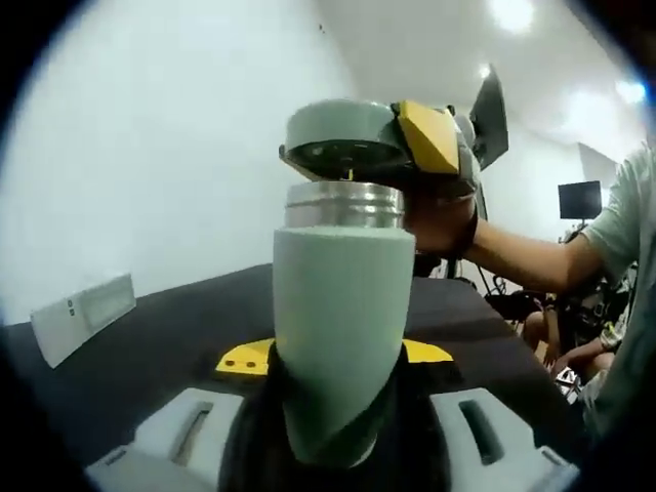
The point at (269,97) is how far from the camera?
0.661 m
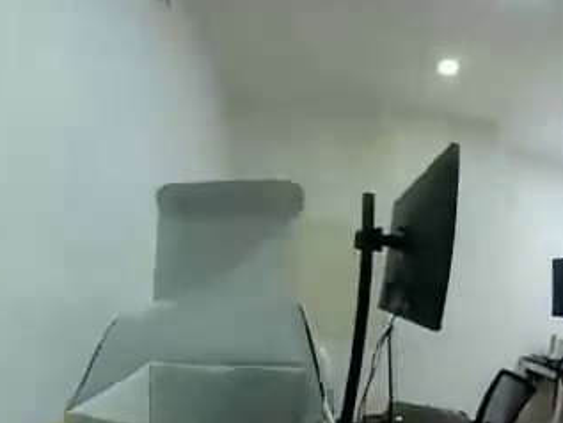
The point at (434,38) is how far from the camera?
1.736 m
